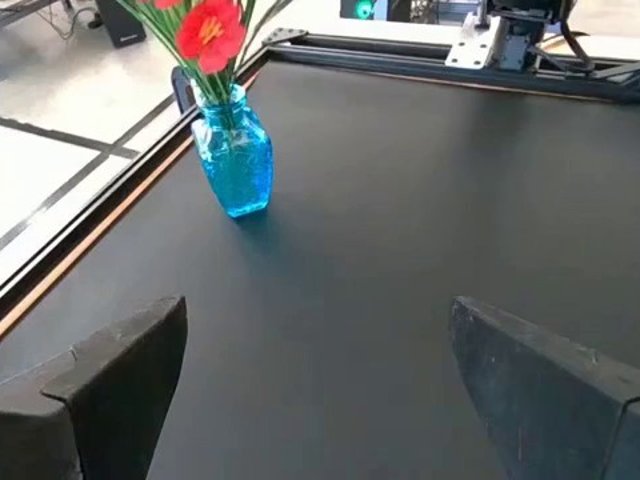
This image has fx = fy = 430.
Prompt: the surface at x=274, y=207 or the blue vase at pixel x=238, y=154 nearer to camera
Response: the blue vase at pixel x=238, y=154

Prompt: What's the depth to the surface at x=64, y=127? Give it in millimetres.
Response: 2346 millimetres

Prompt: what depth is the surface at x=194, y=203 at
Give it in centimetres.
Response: 48.4 centimetres

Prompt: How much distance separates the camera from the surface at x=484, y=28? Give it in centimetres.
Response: 63.9 centimetres

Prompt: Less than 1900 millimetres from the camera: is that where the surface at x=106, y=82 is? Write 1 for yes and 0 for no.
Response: 0

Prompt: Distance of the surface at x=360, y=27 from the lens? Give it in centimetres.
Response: 76.7 centimetres

